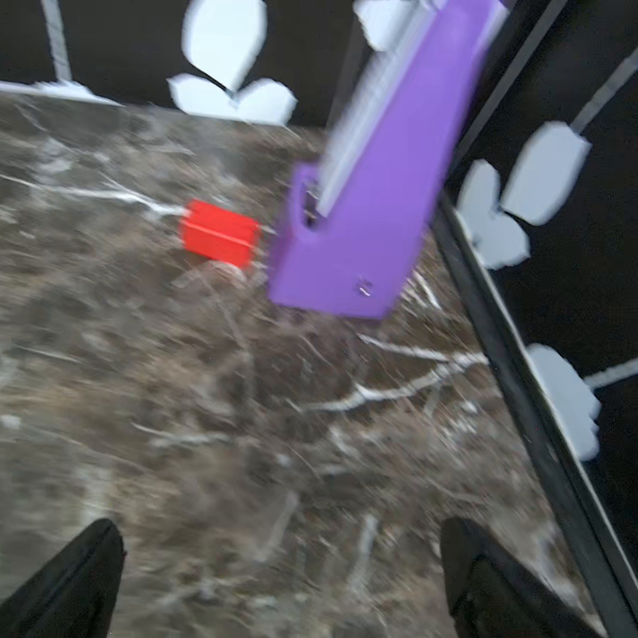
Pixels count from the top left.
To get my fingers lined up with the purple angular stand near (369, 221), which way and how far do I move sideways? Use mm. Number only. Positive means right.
+59
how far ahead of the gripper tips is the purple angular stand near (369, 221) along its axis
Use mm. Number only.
182
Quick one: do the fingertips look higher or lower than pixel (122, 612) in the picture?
higher
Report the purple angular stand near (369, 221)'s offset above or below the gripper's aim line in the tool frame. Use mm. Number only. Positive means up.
+40
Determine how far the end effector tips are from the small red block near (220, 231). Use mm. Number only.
233
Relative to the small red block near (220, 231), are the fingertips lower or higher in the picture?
lower
